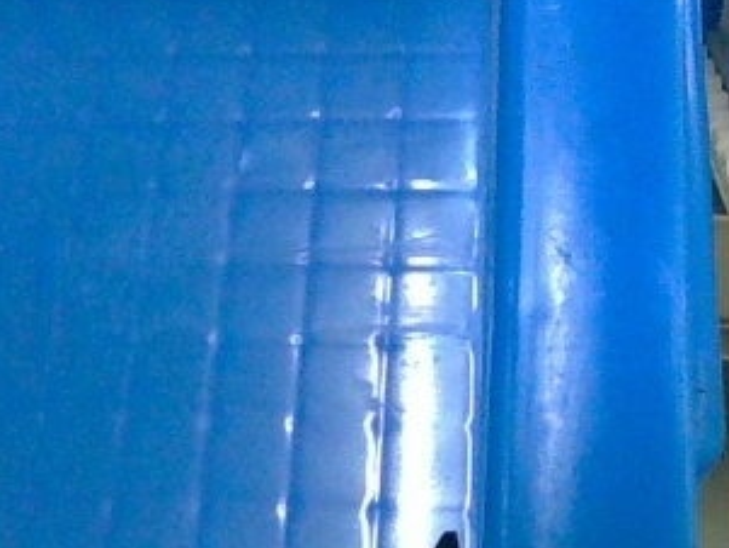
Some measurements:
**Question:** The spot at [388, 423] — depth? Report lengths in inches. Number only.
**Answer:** 9.2

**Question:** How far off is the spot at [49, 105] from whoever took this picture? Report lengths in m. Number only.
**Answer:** 0.284

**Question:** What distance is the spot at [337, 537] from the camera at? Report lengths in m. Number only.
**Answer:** 0.224

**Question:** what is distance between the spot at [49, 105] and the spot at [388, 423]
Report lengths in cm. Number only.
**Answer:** 13.5

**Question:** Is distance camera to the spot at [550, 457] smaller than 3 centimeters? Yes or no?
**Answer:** no

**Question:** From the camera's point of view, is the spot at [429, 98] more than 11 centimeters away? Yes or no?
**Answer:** yes

